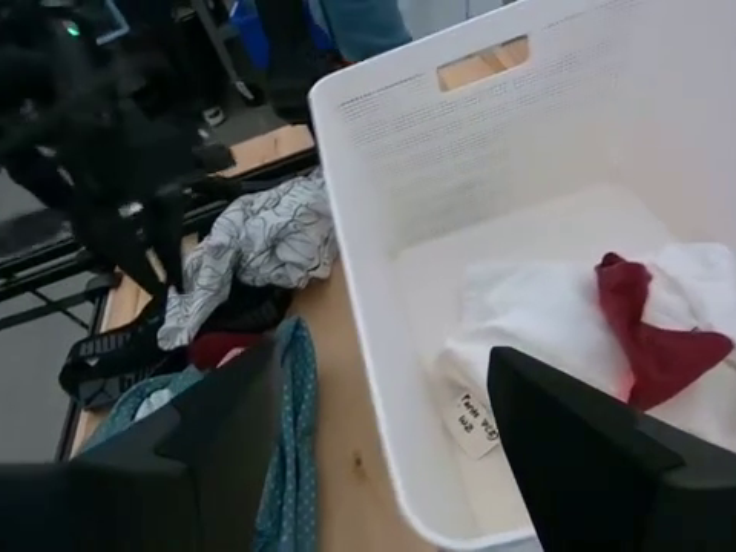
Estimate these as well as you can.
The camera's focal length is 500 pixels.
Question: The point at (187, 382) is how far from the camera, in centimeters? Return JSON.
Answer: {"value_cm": 46.4}

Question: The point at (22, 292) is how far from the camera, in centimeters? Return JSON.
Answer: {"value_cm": 73.2}

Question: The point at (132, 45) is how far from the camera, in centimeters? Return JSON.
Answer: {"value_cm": 228.5}

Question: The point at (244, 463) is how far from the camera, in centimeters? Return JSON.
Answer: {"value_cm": 7.7}

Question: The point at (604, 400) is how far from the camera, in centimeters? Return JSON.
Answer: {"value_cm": 8.0}

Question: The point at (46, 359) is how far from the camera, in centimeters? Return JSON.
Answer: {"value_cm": 178.9}

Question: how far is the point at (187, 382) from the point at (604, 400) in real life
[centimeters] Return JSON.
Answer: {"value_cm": 44.5}

